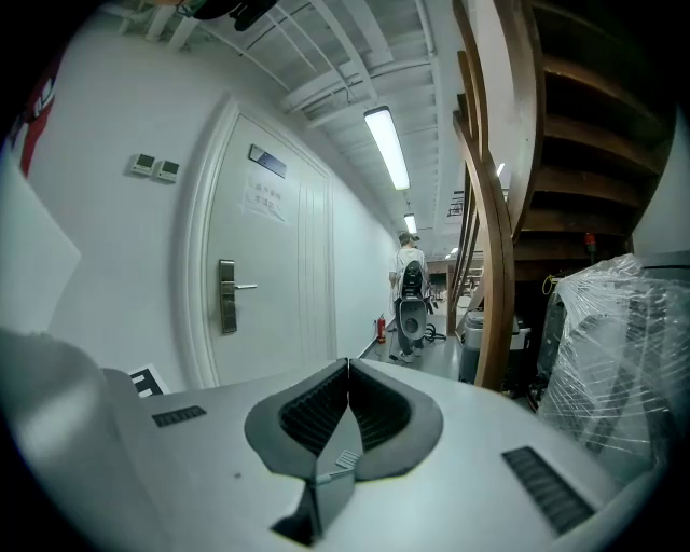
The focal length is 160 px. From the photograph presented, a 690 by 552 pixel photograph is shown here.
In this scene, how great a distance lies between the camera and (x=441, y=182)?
242.5 centimetres

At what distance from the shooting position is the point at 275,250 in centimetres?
106.1

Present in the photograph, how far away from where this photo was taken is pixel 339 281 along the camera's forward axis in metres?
1.832

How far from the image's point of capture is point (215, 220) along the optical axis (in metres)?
0.687

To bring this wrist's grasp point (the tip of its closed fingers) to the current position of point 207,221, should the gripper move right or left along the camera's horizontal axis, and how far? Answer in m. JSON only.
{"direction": "left", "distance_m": 0.707}

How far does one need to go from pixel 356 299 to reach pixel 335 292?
1.819 feet

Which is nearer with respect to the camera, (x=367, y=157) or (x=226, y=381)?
(x=226, y=381)

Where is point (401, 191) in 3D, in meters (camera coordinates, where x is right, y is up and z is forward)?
(1.075, 1.764, 2.974)

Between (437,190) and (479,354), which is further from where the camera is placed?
(437,190)

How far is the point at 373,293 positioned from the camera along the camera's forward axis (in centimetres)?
289.2

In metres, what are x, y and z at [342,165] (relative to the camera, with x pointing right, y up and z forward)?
(-0.084, 1.546, 1.960)

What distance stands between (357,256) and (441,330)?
2.790 metres

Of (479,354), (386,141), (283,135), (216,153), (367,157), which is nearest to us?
(216,153)

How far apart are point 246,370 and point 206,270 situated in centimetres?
61.9

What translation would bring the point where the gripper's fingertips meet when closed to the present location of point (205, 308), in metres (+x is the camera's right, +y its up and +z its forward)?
(-0.698, -0.097, 0.536)

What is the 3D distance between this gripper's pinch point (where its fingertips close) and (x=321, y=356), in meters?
1.563

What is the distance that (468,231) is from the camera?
1.670 m

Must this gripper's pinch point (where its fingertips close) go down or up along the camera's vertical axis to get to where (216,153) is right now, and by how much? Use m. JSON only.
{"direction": "up", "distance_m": 0.743}

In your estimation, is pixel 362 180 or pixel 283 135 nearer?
pixel 283 135

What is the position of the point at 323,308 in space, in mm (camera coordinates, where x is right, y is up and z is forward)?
(-238, -297, 1551)

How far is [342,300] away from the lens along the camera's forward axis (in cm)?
189.3

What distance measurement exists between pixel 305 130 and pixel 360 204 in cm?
139.7

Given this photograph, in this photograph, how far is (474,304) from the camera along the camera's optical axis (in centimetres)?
181.2

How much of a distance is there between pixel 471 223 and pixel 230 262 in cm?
226.8

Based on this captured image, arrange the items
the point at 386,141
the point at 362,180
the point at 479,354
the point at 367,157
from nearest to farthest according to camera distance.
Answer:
the point at 479,354 → the point at 386,141 → the point at 367,157 → the point at 362,180

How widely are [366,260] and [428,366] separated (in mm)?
1859

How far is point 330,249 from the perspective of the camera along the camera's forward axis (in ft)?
5.371
